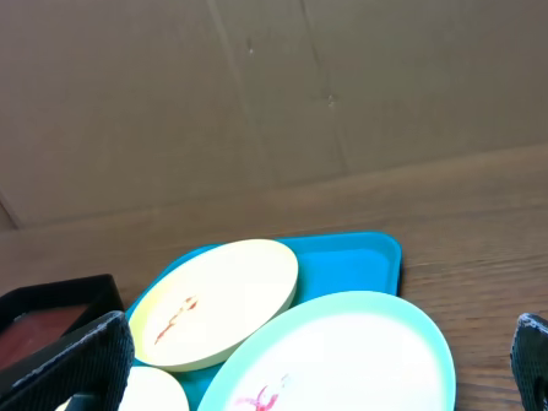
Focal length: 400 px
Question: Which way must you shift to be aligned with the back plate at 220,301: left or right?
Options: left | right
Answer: left

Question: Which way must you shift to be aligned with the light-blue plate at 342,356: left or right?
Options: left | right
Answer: right

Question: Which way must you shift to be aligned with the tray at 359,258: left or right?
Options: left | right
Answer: right

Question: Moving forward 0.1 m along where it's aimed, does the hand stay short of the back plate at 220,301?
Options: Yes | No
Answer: Yes

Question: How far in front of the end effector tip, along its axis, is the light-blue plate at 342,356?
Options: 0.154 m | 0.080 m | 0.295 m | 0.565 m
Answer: 0.154 m

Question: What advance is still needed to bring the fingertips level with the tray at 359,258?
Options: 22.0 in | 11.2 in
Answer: 11.2 in

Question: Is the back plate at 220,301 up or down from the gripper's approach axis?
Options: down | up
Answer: down

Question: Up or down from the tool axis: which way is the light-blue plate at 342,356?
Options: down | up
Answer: down

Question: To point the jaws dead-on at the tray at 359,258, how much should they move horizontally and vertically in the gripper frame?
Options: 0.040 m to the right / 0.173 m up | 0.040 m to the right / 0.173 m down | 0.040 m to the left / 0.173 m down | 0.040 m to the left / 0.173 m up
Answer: 0.040 m to the right / 0.173 m down

